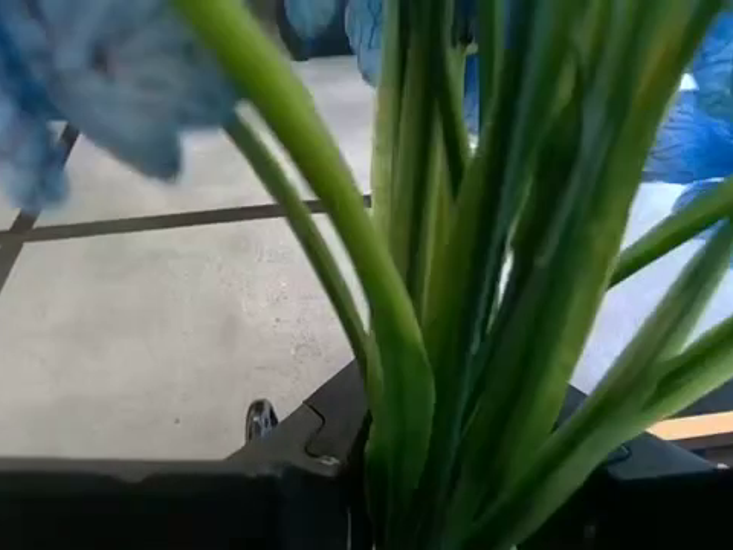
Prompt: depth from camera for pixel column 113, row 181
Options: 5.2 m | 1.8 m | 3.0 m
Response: 1.8 m

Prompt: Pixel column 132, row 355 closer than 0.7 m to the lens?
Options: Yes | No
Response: No

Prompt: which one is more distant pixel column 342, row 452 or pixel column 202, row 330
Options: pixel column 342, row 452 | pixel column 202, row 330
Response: pixel column 202, row 330

